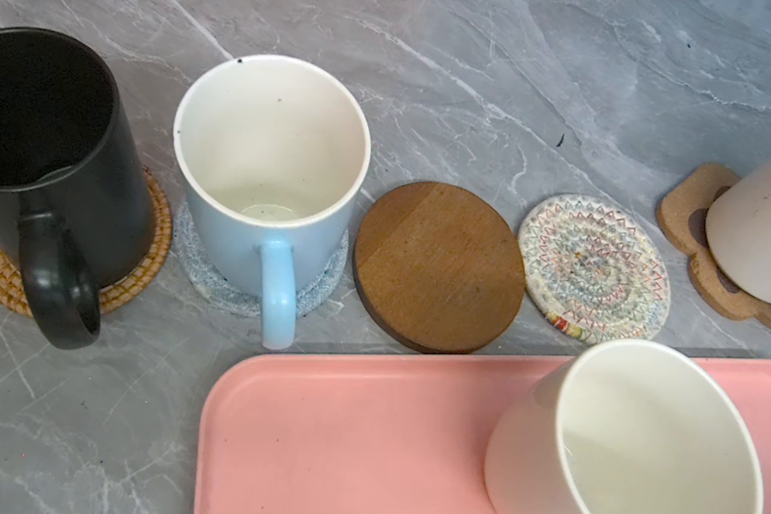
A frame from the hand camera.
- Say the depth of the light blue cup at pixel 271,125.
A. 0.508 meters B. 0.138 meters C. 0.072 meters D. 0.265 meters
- D
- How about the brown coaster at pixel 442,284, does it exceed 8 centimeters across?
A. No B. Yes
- B
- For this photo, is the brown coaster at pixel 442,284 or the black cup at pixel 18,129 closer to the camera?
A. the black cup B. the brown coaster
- A
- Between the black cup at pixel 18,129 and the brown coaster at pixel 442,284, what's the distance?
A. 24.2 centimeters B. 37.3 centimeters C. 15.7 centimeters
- A
